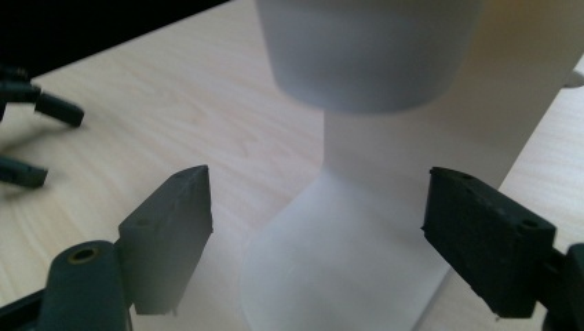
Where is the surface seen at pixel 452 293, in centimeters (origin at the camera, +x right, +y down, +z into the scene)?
(9.1, 7.2, 16.8)

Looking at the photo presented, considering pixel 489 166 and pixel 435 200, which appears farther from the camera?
pixel 489 166

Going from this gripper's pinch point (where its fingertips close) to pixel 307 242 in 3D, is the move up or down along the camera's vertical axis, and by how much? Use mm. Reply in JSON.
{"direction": "down", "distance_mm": 42}

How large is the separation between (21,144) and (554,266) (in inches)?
16.54

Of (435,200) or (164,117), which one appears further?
(164,117)

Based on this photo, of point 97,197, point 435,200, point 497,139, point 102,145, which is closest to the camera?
point 435,200

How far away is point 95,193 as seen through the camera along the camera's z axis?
0.251 meters

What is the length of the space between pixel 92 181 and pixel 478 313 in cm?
30.1

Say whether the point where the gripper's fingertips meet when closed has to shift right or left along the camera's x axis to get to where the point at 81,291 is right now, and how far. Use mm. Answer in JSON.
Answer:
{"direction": "left", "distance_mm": 45}

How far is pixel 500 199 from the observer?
0.074m

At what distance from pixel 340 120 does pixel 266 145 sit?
0.101m

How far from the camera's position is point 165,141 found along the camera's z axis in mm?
292

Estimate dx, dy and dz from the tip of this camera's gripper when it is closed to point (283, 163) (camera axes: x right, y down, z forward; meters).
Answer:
(-0.016, -0.008, 0.141)

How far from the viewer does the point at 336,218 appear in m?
0.198

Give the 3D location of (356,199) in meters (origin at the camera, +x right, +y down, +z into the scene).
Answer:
(0.044, 0.023, 0.205)

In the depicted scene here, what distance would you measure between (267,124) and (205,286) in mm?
162

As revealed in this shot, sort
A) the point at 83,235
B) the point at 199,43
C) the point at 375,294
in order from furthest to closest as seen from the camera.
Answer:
the point at 199,43 → the point at 83,235 → the point at 375,294

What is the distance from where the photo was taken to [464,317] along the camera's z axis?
15.8 cm

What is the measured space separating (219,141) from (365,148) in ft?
0.496

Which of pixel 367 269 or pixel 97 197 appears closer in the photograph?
pixel 367 269

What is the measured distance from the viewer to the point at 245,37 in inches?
17.94

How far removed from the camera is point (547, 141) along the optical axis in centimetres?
25.0

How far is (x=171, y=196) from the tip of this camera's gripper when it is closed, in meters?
0.053

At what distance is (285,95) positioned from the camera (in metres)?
0.327

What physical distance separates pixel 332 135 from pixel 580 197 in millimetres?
179

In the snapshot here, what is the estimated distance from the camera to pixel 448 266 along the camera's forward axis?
0.168m

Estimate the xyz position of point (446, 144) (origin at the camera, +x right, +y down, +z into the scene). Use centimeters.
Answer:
(7.5, -1.0, 14.4)
